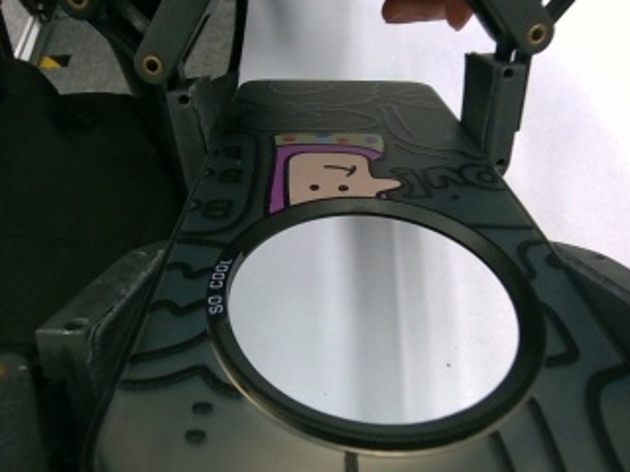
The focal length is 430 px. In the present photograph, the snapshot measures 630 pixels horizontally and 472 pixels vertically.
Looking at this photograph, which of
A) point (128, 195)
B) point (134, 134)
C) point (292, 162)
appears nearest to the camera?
point (292, 162)

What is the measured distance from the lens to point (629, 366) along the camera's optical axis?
0.210ft

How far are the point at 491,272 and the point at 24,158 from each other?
273 millimetres

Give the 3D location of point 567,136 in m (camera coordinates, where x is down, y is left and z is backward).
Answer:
(-0.052, -0.132, -0.220)

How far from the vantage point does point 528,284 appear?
0.248 feet

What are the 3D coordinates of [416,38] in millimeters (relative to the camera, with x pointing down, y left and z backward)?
(-120, -62, -258)

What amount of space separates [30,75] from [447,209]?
0.320m

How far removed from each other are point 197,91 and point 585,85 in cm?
21.5

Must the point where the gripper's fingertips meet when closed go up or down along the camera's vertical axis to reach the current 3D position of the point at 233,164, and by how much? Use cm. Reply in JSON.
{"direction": "up", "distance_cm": 2.3}

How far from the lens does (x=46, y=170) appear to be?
0.826ft

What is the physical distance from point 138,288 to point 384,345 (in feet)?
0.140

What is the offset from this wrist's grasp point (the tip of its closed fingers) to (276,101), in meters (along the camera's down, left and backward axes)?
(-0.053, 0.023, -0.036)

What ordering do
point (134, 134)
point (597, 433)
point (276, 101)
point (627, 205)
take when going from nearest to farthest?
point (597, 433) → point (276, 101) → point (627, 205) → point (134, 134)

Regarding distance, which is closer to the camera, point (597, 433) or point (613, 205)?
point (597, 433)

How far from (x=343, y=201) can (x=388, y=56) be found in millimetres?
198

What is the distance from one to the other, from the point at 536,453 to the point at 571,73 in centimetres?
24.6

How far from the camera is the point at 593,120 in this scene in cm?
22.2

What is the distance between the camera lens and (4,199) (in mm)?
242

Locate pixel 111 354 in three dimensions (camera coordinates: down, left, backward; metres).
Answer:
(0.018, 0.030, -0.064)

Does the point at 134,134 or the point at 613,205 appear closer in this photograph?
the point at 613,205

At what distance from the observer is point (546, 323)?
0.069 m

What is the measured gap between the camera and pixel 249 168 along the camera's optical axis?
0.099 m

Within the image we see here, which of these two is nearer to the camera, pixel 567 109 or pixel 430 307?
pixel 430 307

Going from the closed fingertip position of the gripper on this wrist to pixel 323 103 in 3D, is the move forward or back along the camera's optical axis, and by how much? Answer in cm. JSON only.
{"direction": "forward", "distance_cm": 3.6}

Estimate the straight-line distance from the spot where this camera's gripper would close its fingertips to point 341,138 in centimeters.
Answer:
3.4

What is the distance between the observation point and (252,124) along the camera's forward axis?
4.97 inches

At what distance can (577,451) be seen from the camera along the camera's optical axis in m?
0.054
